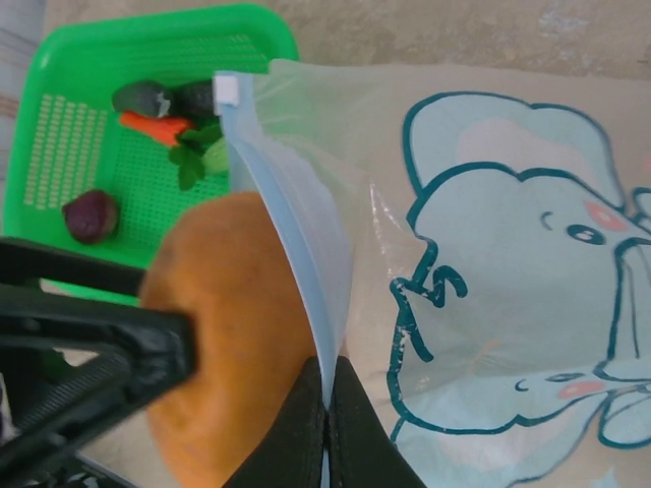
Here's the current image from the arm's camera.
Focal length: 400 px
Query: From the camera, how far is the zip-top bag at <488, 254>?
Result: 10.8 inches
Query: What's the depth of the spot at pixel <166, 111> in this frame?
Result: 15.5 inches
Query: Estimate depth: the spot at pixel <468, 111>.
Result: 11.9 inches
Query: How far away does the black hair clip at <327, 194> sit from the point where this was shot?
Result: This image doesn't seem to have a black hair clip in it.
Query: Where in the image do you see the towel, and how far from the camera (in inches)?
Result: I can't spot any towel.
